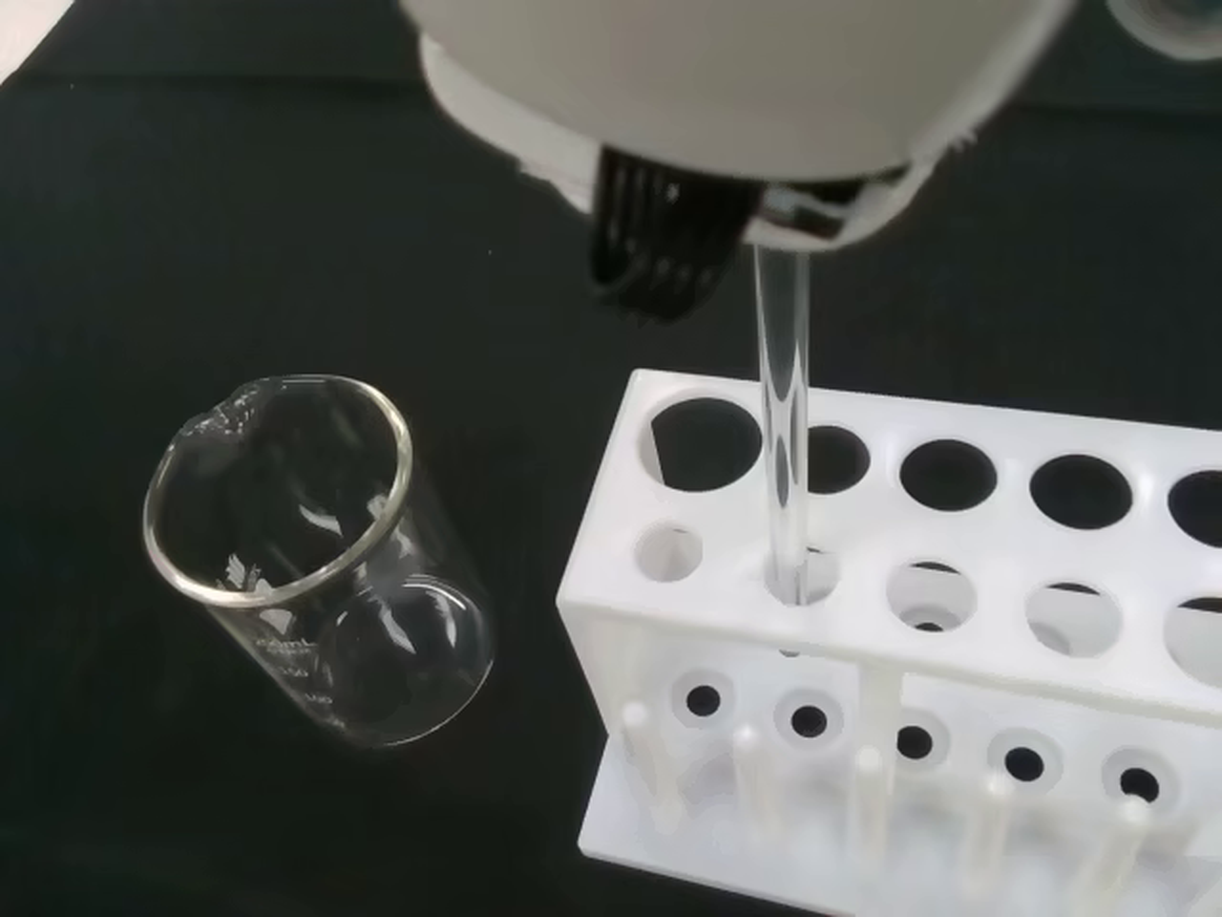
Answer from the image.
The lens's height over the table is 12.6 inches.
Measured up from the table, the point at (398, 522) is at 3.7 inches.
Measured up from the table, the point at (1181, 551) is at 3.5 inches.
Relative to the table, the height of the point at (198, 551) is 3.2 inches.
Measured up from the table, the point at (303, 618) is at 3.3 inches.
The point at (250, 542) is 2.4 inches above the table.
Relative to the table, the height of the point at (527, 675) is 0.0 inches.
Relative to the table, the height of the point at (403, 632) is 2.1 inches.
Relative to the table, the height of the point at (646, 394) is 3.5 inches.
